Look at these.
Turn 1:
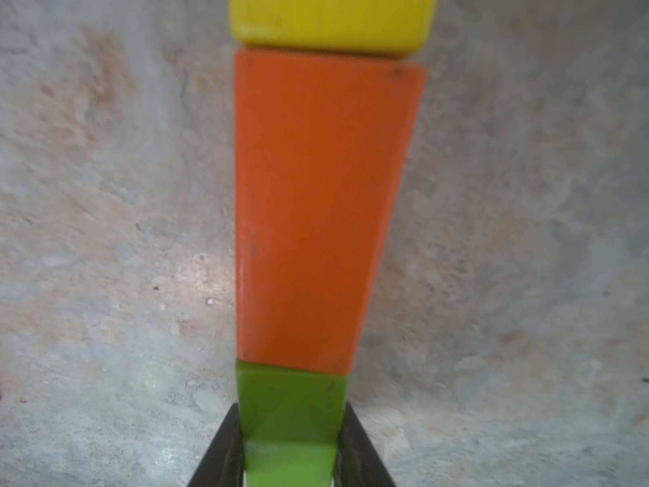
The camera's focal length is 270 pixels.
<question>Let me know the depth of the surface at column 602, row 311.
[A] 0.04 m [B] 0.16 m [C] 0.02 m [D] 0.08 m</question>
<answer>D</answer>
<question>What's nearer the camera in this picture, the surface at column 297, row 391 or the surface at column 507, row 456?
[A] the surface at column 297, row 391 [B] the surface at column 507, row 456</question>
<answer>A</answer>
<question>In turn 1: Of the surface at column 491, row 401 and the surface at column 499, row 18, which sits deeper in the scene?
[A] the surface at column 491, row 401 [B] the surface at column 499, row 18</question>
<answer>A</answer>
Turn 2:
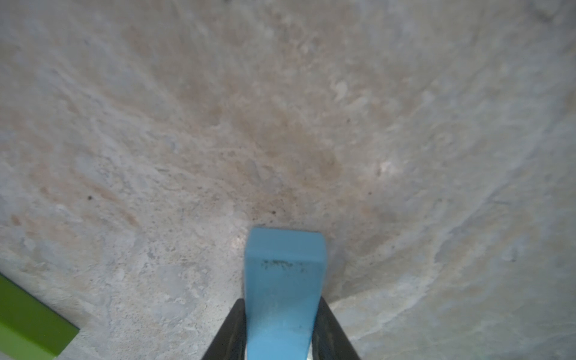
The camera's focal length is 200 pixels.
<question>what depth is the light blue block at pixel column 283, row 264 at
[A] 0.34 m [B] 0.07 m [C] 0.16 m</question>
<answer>B</answer>
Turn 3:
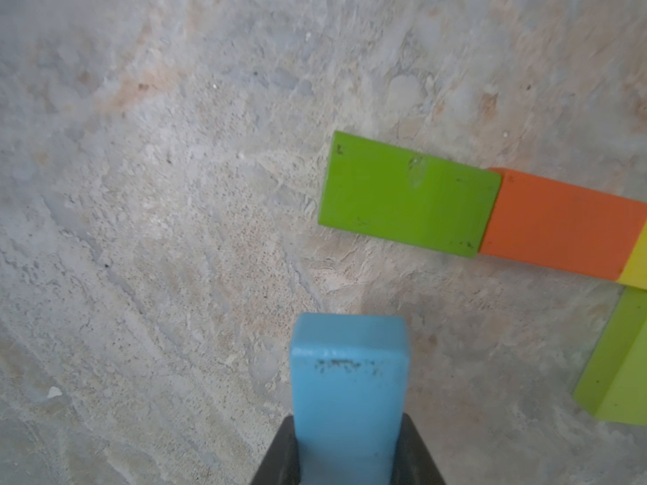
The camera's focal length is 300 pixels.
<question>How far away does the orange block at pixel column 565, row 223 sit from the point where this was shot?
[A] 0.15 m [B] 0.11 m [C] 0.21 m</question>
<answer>B</answer>
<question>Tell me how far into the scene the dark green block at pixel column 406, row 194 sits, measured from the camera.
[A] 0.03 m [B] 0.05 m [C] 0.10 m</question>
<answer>C</answer>
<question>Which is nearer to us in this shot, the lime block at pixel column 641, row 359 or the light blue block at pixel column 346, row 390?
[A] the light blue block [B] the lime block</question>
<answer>A</answer>
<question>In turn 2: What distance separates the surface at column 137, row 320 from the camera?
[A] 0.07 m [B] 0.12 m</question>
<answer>B</answer>
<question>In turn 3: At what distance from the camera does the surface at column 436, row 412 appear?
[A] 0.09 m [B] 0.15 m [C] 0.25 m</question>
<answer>B</answer>
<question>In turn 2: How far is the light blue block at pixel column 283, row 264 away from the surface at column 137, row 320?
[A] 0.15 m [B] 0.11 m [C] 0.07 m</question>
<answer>B</answer>
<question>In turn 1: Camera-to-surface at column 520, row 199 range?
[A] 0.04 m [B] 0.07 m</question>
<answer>B</answer>
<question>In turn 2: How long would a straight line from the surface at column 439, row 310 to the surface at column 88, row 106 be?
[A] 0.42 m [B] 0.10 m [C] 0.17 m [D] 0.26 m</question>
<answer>C</answer>
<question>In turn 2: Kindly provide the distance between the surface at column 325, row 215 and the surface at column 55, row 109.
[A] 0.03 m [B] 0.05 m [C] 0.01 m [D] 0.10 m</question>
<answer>D</answer>
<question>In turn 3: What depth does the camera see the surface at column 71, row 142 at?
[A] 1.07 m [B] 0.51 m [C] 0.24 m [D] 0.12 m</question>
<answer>D</answer>
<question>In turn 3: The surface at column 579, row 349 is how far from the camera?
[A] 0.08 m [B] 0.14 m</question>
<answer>B</answer>
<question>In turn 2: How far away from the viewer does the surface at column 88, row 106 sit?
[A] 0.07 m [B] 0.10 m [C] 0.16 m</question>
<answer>A</answer>
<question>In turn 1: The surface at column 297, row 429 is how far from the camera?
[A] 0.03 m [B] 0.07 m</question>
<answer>B</answer>
